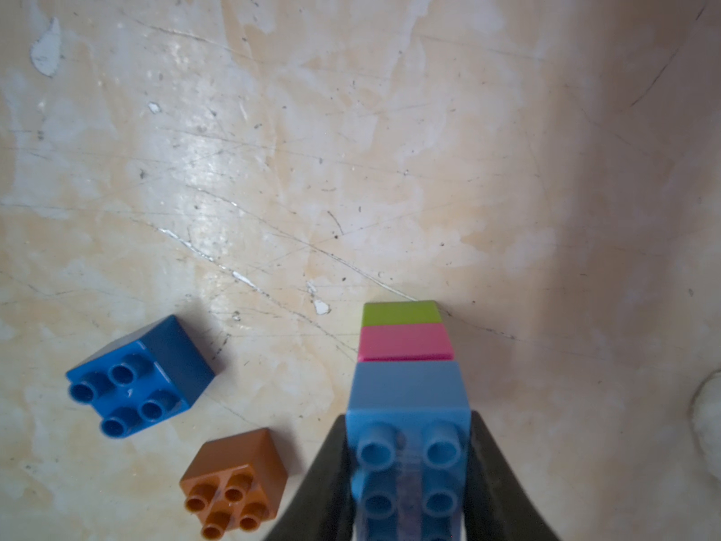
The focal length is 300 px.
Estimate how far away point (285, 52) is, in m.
0.10
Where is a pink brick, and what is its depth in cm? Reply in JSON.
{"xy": [404, 341], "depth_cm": 10.3}
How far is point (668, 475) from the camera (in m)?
0.18
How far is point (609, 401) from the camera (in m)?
0.16
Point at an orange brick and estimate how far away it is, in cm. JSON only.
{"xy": [236, 473], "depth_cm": 13.1}
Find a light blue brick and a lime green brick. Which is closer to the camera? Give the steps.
Light blue brick: pixel (407, 389), depth ≈ 8.1 cm
Lime green brick: pixel (401, 313), depth ≈ 12.3 cm
Comparison: 8.1 < 12.3
Closer to the camera: light blue brick
